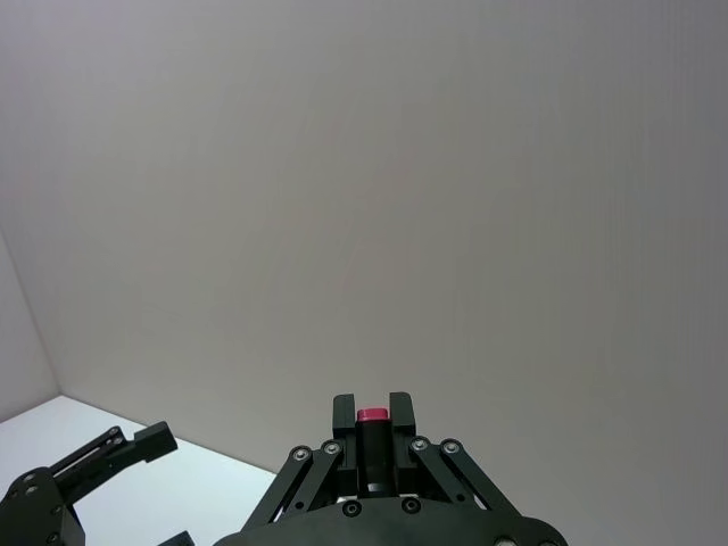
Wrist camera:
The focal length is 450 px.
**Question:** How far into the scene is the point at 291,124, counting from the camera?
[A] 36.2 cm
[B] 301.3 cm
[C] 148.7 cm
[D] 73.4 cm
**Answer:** A

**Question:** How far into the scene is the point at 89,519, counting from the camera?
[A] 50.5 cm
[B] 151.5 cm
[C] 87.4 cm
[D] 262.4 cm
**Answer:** A

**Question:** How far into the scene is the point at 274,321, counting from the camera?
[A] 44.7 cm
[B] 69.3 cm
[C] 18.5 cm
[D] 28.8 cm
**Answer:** A

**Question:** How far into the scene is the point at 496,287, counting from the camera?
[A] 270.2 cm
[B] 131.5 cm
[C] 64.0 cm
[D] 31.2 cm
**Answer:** D

